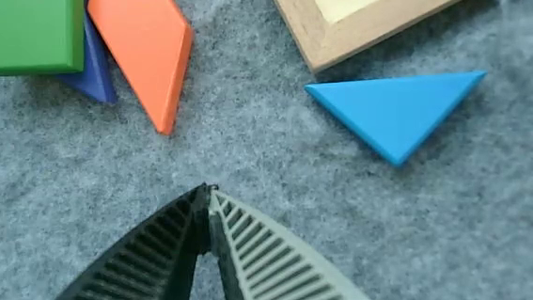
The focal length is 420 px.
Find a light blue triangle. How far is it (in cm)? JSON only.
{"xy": [398, 103], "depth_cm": 11.3}
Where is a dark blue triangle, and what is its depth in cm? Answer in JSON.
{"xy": [89, 70], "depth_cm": 13.2}
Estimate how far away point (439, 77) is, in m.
0.11
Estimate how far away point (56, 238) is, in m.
0.14
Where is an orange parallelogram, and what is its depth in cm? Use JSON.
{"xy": [139, 33], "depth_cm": 12.9}
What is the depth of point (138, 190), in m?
0.14
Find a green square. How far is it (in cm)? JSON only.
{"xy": [24, 15], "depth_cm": 12.8}
